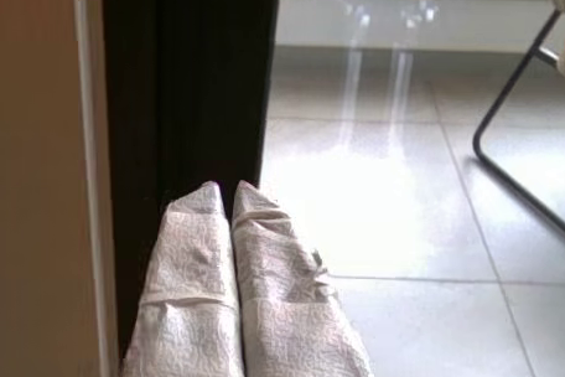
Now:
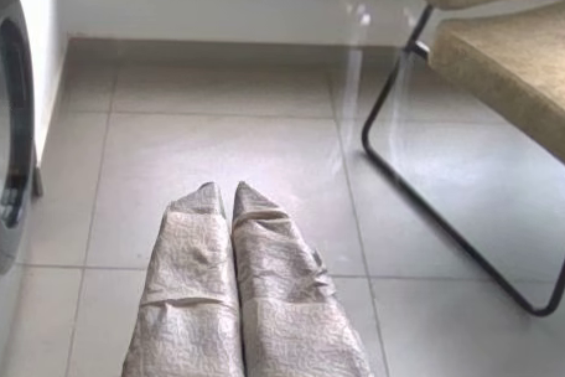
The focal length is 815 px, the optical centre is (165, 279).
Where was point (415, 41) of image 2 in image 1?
[538, 47]
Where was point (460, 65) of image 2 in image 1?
out of view
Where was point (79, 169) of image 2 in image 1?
hidden
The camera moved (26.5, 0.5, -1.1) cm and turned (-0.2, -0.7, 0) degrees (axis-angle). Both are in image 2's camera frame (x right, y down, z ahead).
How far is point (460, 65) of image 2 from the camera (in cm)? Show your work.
In image 1: out of view, so can't triangulate
Estimated depth ≈ 145.3 cm
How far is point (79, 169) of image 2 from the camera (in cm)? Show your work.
In image 1: hidden, so can't triangulate
Estimated depth ≈ 169.4 cm
